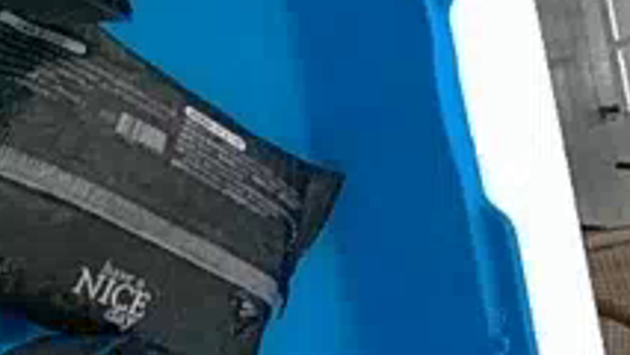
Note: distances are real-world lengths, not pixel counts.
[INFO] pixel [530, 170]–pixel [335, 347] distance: 18.3 cm
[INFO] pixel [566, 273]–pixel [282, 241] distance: 23.4 cm
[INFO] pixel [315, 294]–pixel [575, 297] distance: 20.8 cm
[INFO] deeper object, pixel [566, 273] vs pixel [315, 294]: pixel [566, 273]
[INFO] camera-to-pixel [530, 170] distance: 37.7 cm
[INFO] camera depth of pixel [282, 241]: 22.2 cm
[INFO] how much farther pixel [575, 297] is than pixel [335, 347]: 12.6 cm
